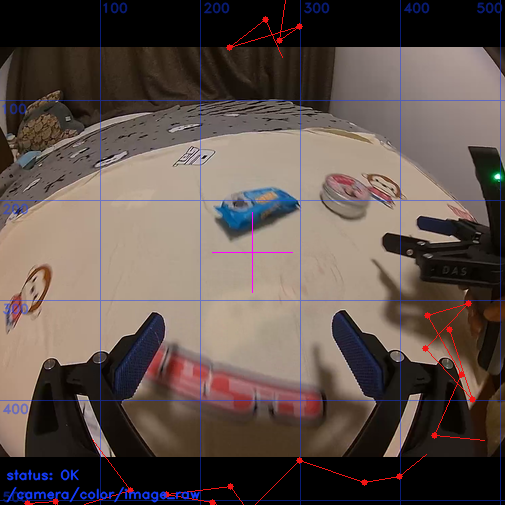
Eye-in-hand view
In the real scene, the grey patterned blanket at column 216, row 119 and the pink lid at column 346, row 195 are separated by 51.4 cm, point to point.
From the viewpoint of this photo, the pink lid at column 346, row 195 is 23.1 cm away.
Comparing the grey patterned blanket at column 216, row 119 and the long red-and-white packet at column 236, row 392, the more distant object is the grey patterned blanket.
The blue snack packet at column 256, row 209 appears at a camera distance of 21.1 cm.
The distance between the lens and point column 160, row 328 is 10.5 cm.
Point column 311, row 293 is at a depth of 17.1 cm.
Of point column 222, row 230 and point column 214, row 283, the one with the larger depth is point column 222, row 230.
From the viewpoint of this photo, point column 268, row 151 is 36.3 cm away.
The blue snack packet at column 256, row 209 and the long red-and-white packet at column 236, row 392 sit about 16.9 cm from each other.
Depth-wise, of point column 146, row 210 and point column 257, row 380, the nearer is point column 257, row 380.
